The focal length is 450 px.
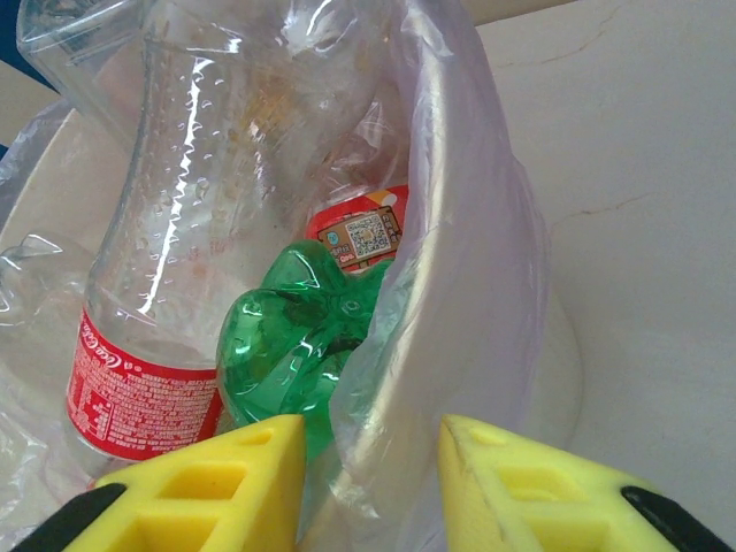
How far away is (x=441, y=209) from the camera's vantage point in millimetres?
93

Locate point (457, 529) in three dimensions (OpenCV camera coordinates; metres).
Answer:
(0.016, 0.044, 0.077)

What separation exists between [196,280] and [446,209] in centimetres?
8.3

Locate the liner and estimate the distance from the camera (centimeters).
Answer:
(460,230), 9.7 centimeters

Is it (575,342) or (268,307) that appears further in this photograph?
(575,342)

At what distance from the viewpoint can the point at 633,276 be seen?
1.108 feet

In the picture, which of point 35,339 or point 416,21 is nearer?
point 416,21

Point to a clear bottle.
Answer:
[173, 253]

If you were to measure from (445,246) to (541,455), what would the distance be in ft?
0.139

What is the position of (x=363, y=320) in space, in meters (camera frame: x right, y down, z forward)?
(0.000, 0.011, 0.117)

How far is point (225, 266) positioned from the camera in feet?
0.468

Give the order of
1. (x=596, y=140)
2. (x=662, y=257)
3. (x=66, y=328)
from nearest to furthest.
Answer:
(x=66, y=328) < (x=662, y=257) < (x=596, y=140)

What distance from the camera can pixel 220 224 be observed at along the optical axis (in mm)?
143

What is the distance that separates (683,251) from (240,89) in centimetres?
32.7

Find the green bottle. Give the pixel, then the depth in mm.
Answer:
[293,345], 110 mm

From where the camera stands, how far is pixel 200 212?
0.142 metres

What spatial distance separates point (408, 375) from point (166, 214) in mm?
95

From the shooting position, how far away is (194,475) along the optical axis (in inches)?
2.79

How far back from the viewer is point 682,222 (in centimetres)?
33.1

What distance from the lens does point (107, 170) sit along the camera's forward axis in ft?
0.809
